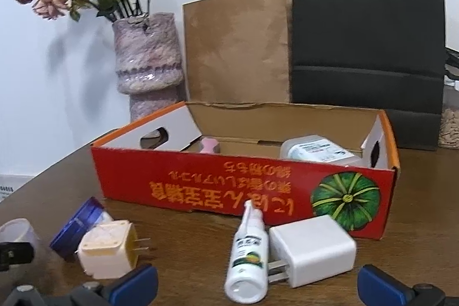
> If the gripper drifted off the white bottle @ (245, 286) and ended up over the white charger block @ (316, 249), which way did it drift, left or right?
right
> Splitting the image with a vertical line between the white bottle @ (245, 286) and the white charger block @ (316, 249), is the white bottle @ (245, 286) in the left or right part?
left
